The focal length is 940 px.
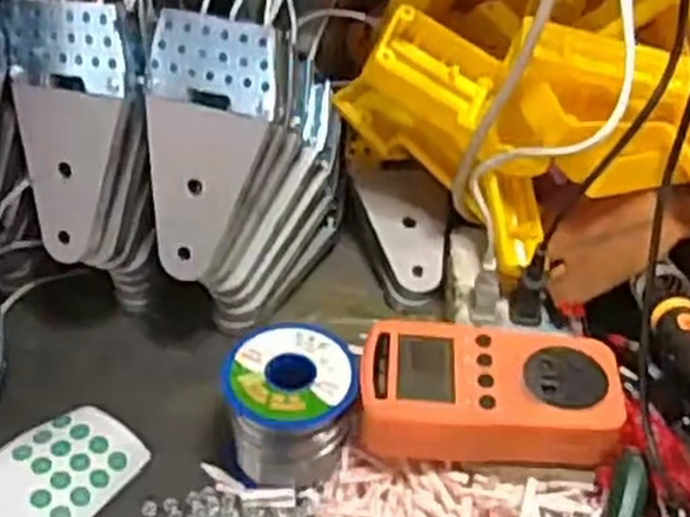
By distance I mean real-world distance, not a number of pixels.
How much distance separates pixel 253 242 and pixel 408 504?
0.569 feet

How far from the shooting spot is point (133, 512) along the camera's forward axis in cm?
47.0

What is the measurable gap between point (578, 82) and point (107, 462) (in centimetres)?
31.5

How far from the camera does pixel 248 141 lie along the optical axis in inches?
19.03

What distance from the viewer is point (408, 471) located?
474mm

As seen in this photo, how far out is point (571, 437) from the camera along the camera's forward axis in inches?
17.85

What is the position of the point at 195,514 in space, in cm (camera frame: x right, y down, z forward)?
(-7.4, 12.7, 47.1)

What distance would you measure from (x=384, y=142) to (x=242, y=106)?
0.132 metres

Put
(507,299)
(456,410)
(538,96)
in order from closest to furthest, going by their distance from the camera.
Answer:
(456,410) → (538,96) → (507,299)

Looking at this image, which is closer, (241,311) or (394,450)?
(394,450)

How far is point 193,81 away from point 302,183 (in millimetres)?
104

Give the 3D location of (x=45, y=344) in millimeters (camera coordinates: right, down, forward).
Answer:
(-173, 50, 549)

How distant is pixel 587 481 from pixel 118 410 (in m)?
0.251

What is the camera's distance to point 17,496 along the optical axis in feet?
1.512

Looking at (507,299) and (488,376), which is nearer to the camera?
(488,376)

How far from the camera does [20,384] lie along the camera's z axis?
52.2 cm

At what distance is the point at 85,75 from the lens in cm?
48.4

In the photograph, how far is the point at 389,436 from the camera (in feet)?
1.470

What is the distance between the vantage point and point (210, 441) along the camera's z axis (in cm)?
50.3

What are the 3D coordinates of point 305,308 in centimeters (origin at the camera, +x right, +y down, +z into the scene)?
(-2.5, 3.1, 59.2)

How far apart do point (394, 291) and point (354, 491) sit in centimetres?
16.0

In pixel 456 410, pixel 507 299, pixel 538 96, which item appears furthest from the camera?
pixel 507 299

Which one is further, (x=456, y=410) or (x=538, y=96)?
(x=538, y=96)
